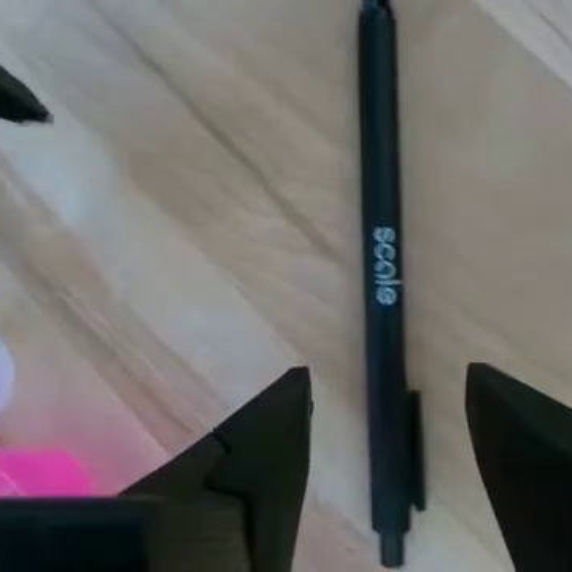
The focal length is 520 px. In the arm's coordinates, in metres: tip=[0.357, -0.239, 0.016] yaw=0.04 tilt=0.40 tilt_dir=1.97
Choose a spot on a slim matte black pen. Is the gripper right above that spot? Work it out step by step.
Slim matte black pen: at (394, 467)
Where the gripper would land: (388, 373)
Gap right in the image ≈ 0.002 m
Gap up in the image ≈ -0.023 m
Image right, in the arm's axes = (cos(yaw), sin(yaw)) = (cos(0.04), sin(0.04)) = (0.999, 0.040)
Image up, in the arm's axes = (-sin(yaw), cos(yaw)) = (-0.040, 0.999)
Move = gap right × image right + gap up × image up = 0.002 × (0.999, 0.040) + (-0.023) × (-0.040, 0.999) = (0.003, -0.023) m
New position = tip + move = (0.357, -0.239) + (0.003, -0.023) = (0.360, -0.262) m
Length of the move = √(0.003² + (-0.023)²) = 0.023 m
Lined up (within 0.02 m)? 0.023 ≥ 0.02, so no
